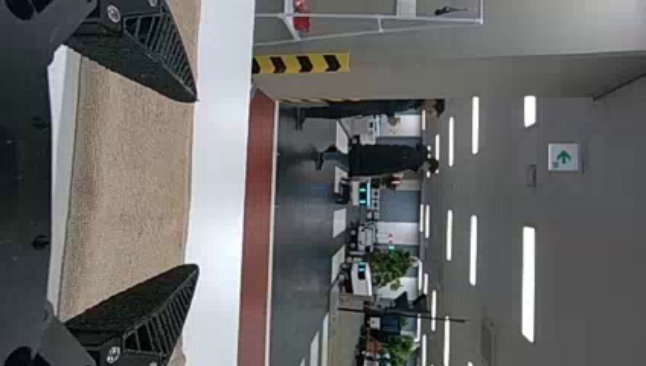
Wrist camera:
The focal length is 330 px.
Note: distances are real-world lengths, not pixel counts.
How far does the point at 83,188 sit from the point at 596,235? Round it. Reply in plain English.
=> The distance from the point at 596,235 to the point at 83,188 is 11 ft.
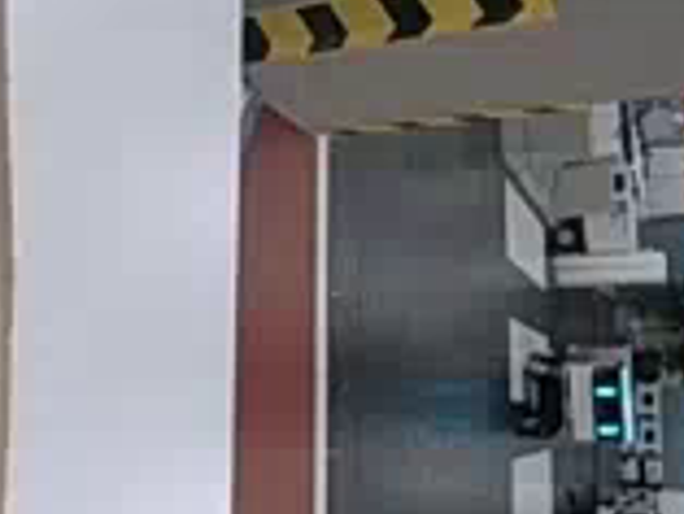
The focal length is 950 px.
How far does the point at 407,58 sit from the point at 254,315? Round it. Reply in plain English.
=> The distance from the point at 254,315 to the point at 407,58 is 3 ft.
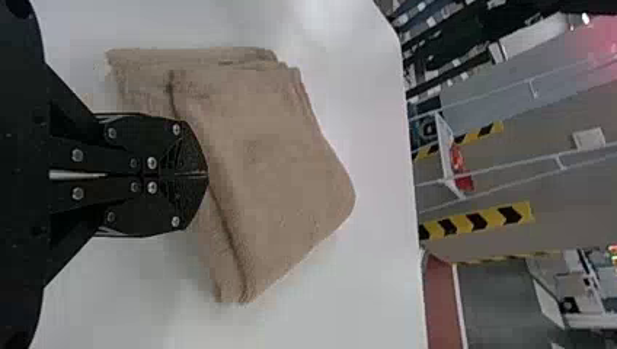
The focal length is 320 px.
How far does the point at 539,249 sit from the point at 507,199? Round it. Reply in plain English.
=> The distance from the point at 507,199 to the point at 539,249 is 2 ft.
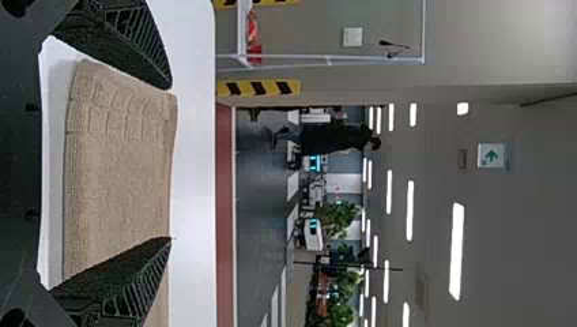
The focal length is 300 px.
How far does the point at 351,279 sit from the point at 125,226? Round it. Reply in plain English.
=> The distance from the point at 125,226 to the point at 351,279 is 40 ft.
